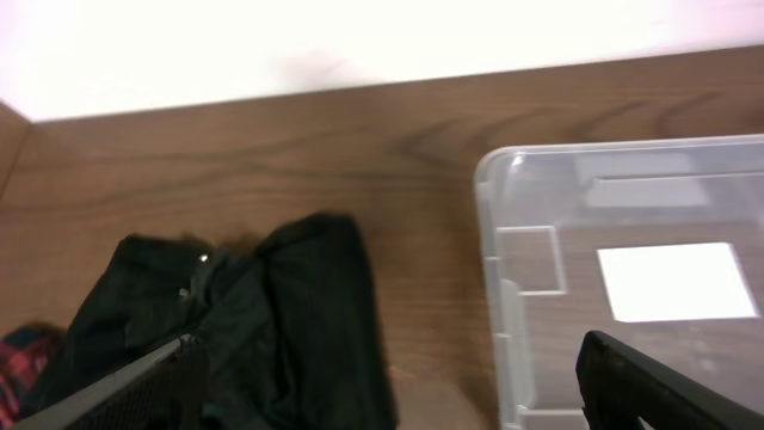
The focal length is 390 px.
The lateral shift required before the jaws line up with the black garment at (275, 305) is 9.8cm to the left.
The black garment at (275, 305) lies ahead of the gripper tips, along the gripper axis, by 20.6cm.
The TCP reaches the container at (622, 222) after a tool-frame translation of 24.0cm to the right, 10.5cm down and 27.5cm forward.
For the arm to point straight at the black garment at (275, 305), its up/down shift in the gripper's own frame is 15.3cm down.
